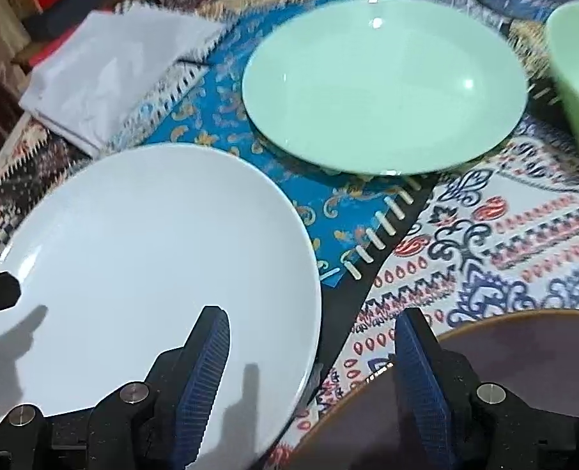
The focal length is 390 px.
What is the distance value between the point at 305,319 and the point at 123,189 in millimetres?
138

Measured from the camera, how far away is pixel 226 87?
0.27 meters

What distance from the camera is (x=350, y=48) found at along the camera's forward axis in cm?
26.2

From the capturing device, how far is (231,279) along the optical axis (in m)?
0.18

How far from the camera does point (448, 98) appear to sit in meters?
0.22

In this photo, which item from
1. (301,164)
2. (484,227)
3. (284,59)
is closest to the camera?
(484,227)

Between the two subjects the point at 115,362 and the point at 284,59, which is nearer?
the point at 115,362

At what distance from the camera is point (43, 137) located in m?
0.59

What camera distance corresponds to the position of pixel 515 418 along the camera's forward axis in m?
0.06

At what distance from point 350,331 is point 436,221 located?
65 mm

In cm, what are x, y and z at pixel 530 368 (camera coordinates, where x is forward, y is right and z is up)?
(11.2, 8.2, -4.7)

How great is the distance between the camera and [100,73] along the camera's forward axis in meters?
0.58

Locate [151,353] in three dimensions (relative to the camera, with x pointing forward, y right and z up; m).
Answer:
(0.176, -0.066, -0.057)

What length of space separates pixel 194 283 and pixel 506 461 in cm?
16.1

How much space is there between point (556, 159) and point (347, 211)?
0.382 ft

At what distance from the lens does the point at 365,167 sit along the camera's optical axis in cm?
19.1

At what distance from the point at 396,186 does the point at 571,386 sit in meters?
0.13

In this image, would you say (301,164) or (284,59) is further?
(284,59)

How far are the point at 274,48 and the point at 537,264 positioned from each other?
0.728ft

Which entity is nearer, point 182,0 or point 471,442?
point 471,442

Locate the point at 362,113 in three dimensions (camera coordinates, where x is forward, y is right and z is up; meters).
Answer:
(0.227, 0.044, 0.073)

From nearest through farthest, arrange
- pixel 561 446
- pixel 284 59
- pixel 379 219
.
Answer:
1. pixel 561 446
2. pixel 379 219
3. pixel 284 59

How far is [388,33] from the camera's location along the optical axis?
10.30 inches
